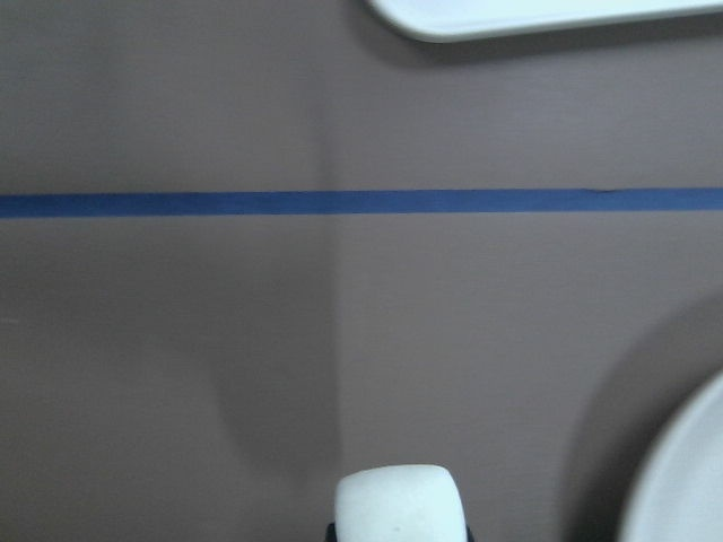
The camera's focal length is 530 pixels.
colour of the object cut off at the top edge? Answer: white
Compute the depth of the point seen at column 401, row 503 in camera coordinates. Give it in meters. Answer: Its depth is about 0.134 meters.
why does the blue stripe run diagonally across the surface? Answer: It isn't diagonal, it runs straight across the view from left to right.
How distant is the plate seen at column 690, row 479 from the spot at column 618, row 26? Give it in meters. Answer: About 0.197 meters apart.
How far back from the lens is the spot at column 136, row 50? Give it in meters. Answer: About 0.221 meters.
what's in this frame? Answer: A flat grey-brown surface crossed by a stripe, with parts of pale, smooth-edged objects at the top and lower right and a rounded pale tip at the bottom edge.
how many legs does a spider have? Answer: eight
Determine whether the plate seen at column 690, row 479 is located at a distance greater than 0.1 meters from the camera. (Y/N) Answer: Y
